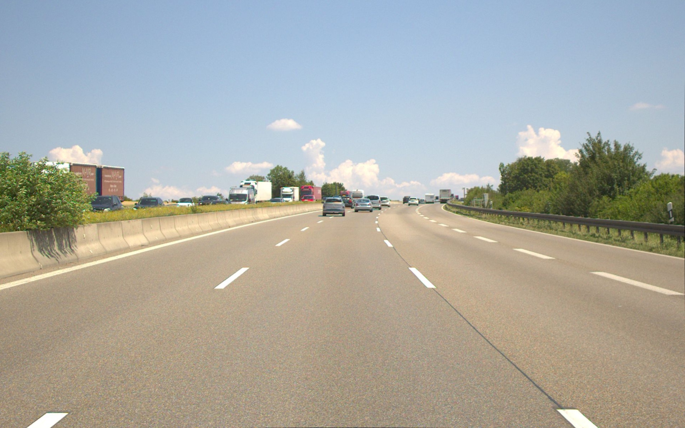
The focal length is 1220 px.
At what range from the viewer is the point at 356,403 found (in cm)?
897

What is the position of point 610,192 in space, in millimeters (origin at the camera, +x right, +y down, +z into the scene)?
(14604, -920, 66075)

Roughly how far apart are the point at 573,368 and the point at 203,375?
331 cm

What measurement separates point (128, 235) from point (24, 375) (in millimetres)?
24676

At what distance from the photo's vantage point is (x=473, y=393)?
9572mm

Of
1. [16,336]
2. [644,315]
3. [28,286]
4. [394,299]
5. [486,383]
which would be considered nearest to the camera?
[486,383]

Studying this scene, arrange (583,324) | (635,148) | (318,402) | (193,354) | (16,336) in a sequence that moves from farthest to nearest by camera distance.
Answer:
(635,148), (583,324), (16,336), (193,354), (318,402)

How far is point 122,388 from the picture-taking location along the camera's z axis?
972 cm

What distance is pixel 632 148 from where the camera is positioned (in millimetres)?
67915

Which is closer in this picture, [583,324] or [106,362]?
[106,362]

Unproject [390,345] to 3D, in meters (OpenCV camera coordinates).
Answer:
(0.51, 1.38, 12.46)

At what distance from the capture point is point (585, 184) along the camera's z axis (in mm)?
71330

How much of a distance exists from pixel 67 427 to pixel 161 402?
3.69 ft

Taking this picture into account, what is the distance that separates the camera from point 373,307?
17.0 metres

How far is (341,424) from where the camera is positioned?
8.32 m

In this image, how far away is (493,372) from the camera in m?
10.7

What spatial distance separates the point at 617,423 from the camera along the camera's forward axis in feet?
27.5

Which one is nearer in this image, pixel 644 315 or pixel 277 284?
pixel 644 315

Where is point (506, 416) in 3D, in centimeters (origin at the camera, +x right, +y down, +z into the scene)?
(117, 144, 858)

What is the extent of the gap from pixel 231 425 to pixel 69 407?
1409 mm

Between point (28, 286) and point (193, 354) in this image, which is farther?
point (28, 286)

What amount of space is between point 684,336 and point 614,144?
6004cm

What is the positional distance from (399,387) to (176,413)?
2044 mm
